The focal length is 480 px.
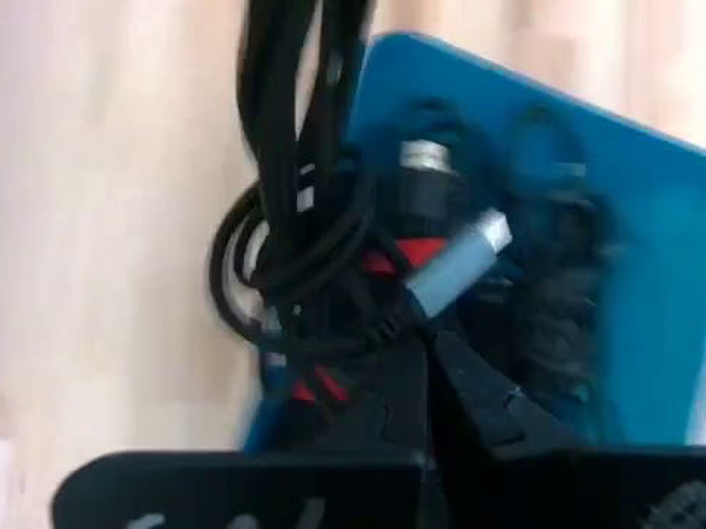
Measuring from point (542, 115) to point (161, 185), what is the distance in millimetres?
182

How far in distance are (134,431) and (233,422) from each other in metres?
0.045

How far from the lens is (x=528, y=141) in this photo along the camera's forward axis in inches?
8.11

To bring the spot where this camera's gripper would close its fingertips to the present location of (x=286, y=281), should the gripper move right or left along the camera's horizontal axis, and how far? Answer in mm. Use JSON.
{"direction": "left", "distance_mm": 36}

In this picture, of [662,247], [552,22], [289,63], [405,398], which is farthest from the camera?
[552,22]

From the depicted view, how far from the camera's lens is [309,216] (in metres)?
0.139

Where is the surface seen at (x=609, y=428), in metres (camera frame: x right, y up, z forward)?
(0.127, -0.081, 0.227)

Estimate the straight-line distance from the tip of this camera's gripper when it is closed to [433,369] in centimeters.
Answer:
2.1

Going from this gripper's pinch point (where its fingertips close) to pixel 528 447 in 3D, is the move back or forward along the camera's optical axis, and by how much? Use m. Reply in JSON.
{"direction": "back", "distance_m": 0.051}

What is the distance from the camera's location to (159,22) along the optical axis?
24.5 cm

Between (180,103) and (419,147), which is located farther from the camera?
(180,103)

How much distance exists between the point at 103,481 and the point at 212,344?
0.209m

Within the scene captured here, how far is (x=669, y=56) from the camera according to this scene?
277 millimetres

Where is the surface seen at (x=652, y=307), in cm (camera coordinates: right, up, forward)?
(14.7, -2.1, 22.5)

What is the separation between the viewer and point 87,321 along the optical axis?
0.232 m

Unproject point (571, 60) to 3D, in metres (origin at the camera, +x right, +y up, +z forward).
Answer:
(0.127, 0.118, 0.269)

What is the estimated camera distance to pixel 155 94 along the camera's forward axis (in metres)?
0.242

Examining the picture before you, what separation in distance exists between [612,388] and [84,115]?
29.3 cm

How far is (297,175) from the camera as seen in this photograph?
134mm

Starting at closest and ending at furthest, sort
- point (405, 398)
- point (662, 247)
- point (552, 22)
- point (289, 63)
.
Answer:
point (405, 398)
point (289, 63)
point (662, 247)
point (552, 22)

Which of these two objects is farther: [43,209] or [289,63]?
[43,209]

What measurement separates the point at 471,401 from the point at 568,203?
14.3 centimetres

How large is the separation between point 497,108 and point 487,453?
0.581ft

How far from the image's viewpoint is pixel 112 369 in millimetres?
231

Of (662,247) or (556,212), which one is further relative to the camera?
(662,247)

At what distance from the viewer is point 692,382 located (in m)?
0.198

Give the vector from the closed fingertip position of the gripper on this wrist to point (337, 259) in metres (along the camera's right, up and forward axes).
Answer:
(-0.021, 0.021, 0.029)
